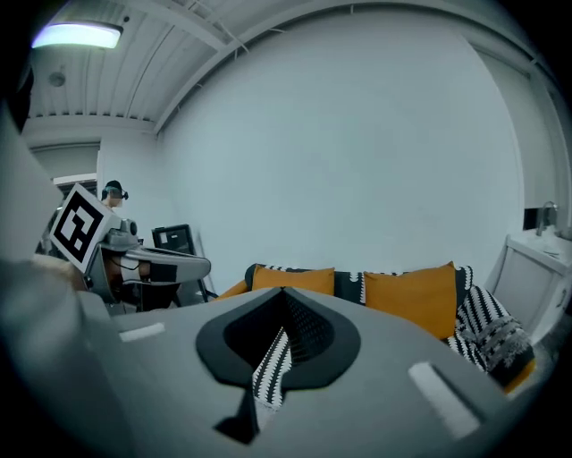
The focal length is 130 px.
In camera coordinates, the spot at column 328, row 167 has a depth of 0.60 m.
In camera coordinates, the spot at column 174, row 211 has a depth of 1.35 m.
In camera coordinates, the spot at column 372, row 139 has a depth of 0.48 m.
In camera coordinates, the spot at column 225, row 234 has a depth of 1.01 m.
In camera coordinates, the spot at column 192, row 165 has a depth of 1.07 m.
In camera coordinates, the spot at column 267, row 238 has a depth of 0.84 m.
